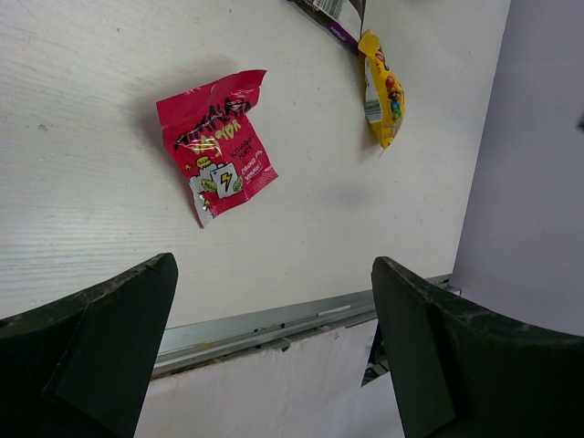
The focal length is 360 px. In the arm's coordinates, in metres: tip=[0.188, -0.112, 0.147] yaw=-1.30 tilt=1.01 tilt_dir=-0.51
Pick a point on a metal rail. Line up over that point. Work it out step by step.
Metal rail: at (274, 324)
Going straight down, the gripper lands at: (126, 215)
Gap right in the picture ≈ 0.144 m
Gap up in the picture ≈ -0.142 m
Picture right, in the arm's axes = (cos(yaw), sin(yaw)) = (cos(-1.30), sin(-1.30)) = (0.267, -0.964)
Picture up, in the arm's axes = (-sin(yaw), cos(yaw)) = (0.964, 0.267)
Move = gap right · picture right + gap up · picture up = 0.144 · (0.267, -0.964) + (-0.142) · (0.964, 0.267) = (-0.098, -0.177) m
Target = tip + move = (0.188, -0.112) + (-0.098, -0.177) = (0.090, -0.289) m
Length of the move = √((-0.098)² + (-0.177)²) = 0.202 m
Lined up before moving (within 0.02 m)? 0.202 ≥ 0.02, so no
